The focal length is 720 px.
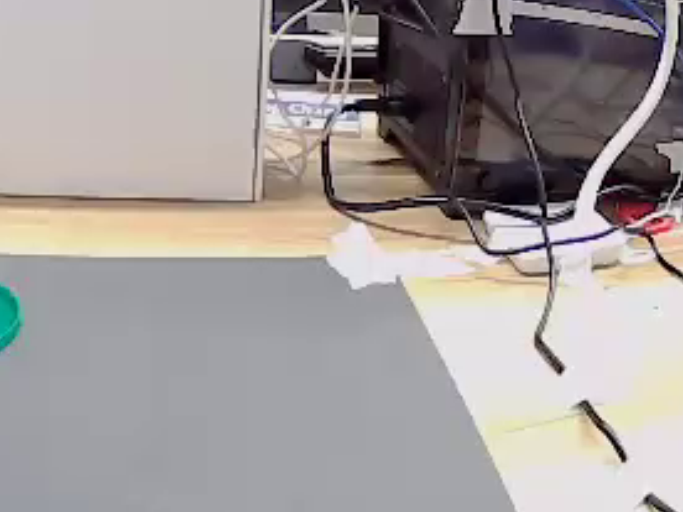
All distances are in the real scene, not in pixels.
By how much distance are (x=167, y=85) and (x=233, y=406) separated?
26.1cm

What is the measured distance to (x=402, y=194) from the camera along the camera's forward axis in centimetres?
57.1

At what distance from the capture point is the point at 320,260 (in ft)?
1.50

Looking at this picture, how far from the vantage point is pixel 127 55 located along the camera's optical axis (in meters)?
0.46

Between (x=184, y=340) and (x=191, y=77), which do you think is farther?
(x=191, y=77)

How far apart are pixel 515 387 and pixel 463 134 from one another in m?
0.24

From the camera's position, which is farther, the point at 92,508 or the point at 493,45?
the point at 493,45

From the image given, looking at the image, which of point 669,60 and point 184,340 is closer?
point 184,340

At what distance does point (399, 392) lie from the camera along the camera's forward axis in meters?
0.34

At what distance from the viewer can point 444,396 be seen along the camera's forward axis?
1.100 ft

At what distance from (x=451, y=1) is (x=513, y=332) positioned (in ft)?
0.85

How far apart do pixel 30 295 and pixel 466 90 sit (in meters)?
0.34

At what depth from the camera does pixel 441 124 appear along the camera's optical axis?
54.9cm

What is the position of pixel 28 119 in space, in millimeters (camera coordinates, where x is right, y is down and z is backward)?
(-227, -97, -471)

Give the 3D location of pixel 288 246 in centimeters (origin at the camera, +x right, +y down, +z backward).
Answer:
(-3.6, -0.7, -47.3)

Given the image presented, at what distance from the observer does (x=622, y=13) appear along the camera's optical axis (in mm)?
499

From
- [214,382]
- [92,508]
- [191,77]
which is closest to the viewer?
[92,508]

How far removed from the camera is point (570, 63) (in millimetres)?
511

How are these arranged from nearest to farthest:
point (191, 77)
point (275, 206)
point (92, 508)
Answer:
1. point (92, 508)
2. point (191, 77)
3. point (275, 206)

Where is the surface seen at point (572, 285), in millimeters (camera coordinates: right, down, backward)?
(164, 27, -447)

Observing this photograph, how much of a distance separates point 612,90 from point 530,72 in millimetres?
92

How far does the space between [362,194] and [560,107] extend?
0.600 feet

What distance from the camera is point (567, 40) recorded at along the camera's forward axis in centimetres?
50.1
